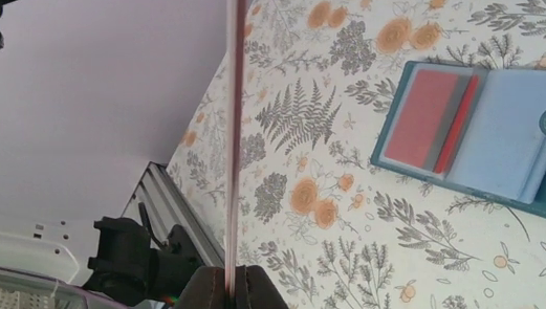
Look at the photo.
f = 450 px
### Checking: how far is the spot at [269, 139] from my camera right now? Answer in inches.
I'd say 23.1 in.

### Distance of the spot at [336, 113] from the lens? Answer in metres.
Close to 0.507 m.

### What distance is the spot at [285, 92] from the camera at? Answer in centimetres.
Roughly 59.5 cm from the viewpoint.

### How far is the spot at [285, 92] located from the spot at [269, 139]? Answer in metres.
0.066 m

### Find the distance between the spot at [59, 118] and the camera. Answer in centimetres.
That's 73.4 cm.

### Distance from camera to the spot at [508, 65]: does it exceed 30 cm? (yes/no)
yes

